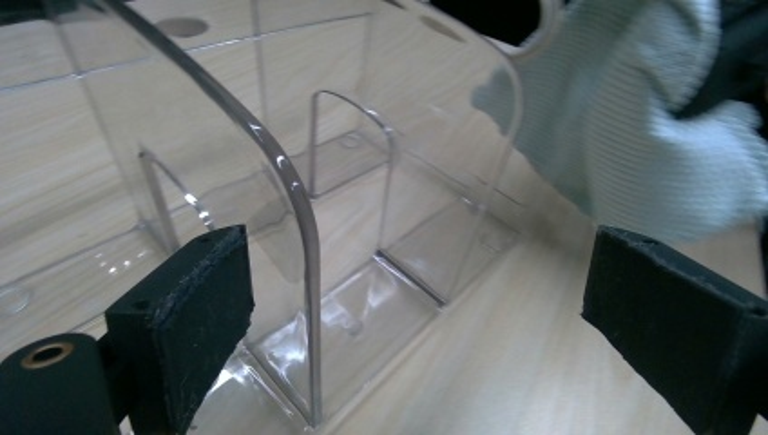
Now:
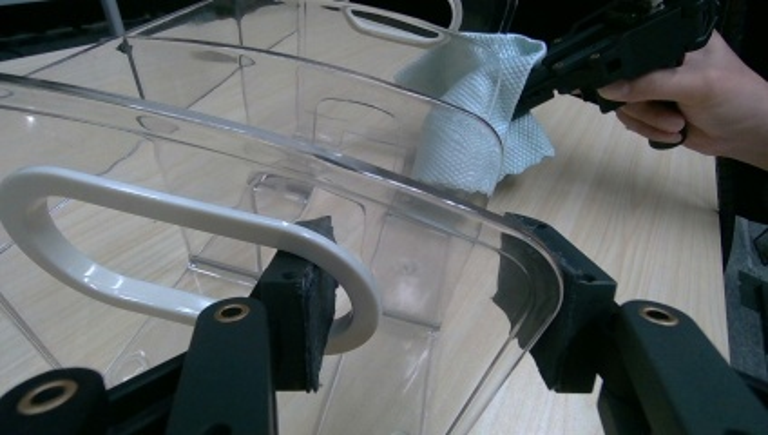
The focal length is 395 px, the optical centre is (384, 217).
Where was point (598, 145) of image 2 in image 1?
hidden
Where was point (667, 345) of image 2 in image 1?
on the gripper
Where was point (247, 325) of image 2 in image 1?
on the gripper
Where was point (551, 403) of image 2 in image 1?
out of view
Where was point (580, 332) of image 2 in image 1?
on the gripper
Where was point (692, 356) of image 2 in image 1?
on the gripper
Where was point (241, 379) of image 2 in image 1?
on the gripper
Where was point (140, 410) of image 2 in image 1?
on the gripper
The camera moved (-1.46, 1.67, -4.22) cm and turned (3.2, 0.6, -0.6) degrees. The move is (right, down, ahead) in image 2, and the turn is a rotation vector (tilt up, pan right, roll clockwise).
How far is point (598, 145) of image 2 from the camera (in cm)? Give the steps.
Match in image 1: hidden, so can't triangulate
Depth by eye ≈ 39.8 cm
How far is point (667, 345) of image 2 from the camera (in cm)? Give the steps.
Match in image 1: it moves with the camera, so can't triangulate
Depth by eye ≈ 6.0 cm
